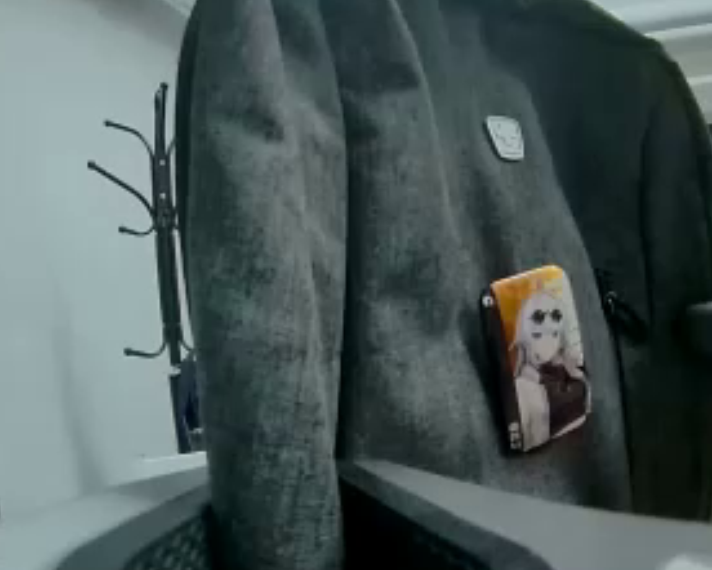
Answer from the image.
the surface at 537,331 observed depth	6 inches
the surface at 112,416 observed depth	56 inches
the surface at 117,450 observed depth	56 inches
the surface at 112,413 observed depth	56 inches
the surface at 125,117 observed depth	62 inches
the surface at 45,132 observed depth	47 inches
